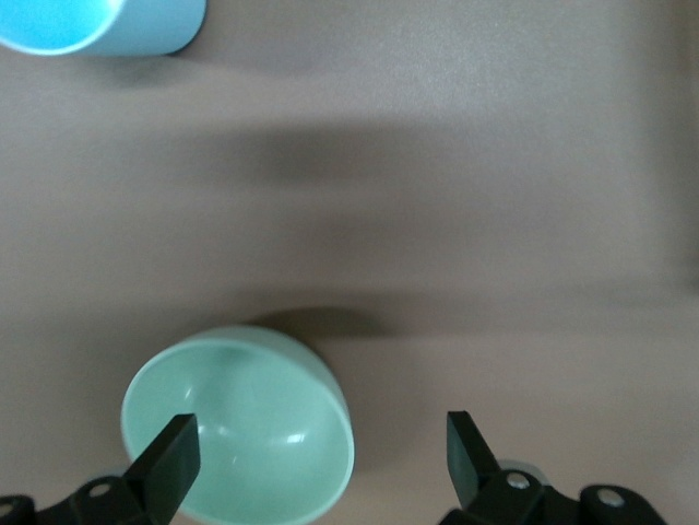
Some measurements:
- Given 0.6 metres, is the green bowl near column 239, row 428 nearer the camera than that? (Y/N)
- Y
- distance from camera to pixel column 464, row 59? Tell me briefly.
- Roughly 0.212 metres from the viewpoint.
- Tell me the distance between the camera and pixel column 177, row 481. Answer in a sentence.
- It's about 0.131 metres away.
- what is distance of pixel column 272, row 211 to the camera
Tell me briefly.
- 0.247 metres, roughly.
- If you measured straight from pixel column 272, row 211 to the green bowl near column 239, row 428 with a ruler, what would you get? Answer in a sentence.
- It comes to 0.152 metres.
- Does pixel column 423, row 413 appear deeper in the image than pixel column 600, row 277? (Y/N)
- Y
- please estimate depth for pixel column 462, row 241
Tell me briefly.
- Maybe 0.243 metres.
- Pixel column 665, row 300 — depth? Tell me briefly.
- Roughly 0.243 metres from the viewpoint.
